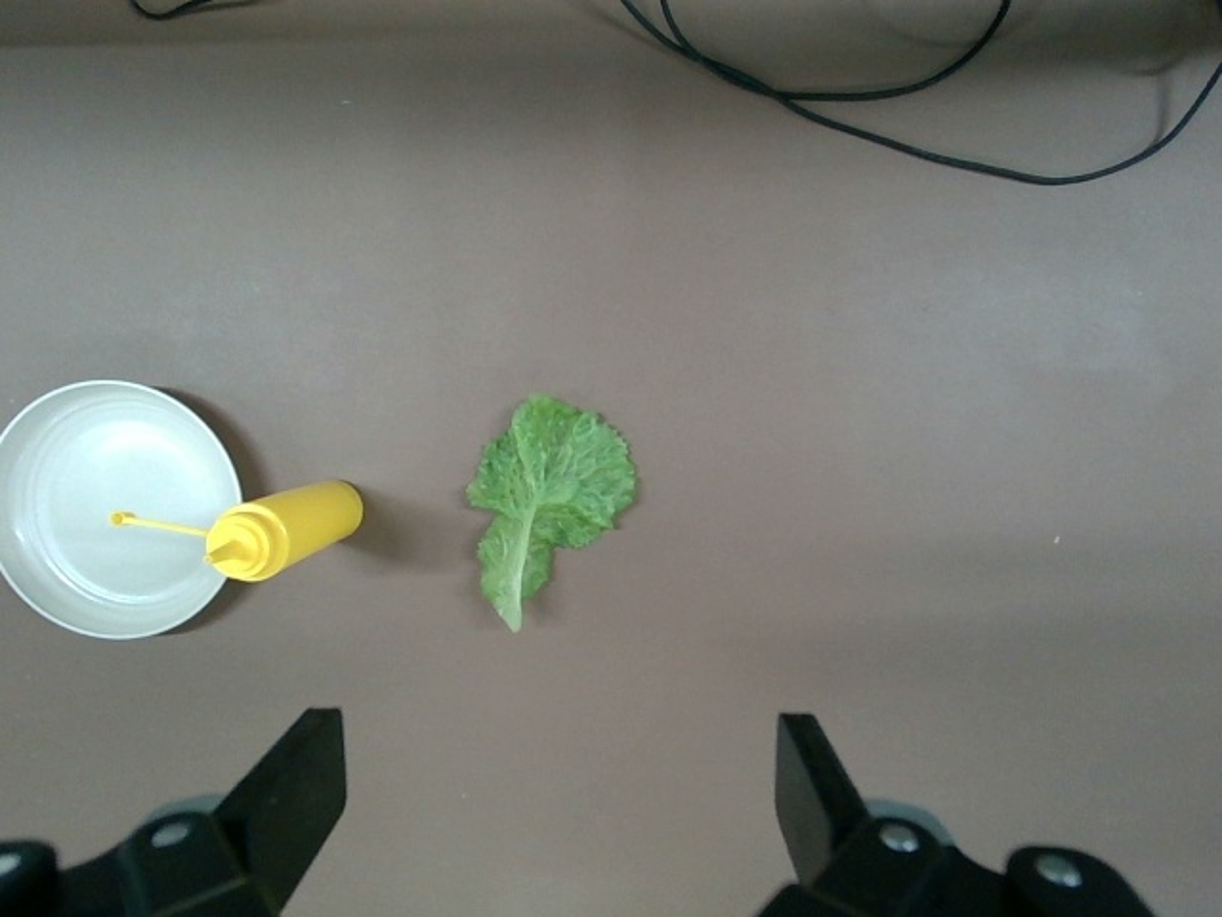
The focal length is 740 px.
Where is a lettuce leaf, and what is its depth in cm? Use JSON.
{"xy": [558, 476], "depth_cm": 55.9}
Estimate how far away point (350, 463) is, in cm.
57.7
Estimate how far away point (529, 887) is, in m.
0.60
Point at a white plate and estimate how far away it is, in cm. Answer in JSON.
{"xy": [90, 449], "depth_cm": 57.1}
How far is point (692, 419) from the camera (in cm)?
57.2
